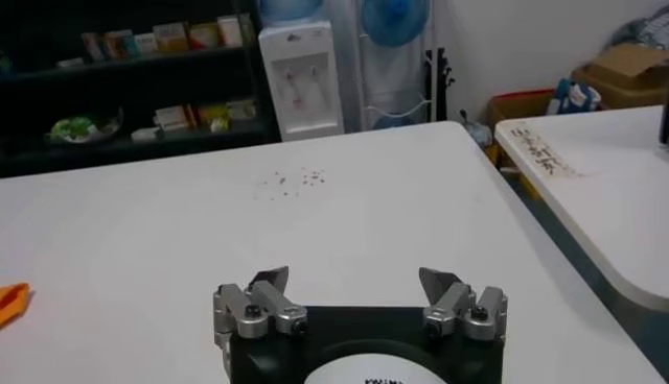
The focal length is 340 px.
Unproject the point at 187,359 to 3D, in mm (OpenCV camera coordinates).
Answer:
(-144, 159, 325)

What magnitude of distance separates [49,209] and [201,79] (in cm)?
138.1

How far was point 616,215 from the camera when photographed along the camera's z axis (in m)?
0.343

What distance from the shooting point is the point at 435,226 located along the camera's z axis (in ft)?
1.412

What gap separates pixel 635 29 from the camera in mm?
1688

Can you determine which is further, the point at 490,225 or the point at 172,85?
the point at 172,85

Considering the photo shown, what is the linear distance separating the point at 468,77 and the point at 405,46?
0.406 m

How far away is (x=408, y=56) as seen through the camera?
1.805 m

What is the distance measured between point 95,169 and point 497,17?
185.0 centimetres

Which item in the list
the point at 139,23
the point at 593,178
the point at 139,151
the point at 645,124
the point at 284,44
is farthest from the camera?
the point at 139,151

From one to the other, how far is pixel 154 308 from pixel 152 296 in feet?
0.069

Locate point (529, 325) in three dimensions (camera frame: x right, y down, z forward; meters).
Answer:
(0.171, 0.118, 0.304)

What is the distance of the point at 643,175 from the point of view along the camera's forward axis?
0.391 meters

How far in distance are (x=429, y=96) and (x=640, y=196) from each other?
4.992 ft

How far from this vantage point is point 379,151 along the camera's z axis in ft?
2.008

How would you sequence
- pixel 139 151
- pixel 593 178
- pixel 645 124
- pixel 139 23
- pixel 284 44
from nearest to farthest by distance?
1. pixel 593 178
2. pixel 645 124
3. pixel 284 44
4. pixel 139 23
5. pixel 139 151

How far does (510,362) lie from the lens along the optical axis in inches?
10.99

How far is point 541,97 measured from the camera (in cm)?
187.1

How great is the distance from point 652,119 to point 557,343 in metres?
0.419

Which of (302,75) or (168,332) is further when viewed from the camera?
(302,75)

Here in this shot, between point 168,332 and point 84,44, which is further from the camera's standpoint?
point 84,44

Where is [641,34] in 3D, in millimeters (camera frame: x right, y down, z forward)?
(1476, -773, 1659)

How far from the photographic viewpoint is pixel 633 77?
149.4cm
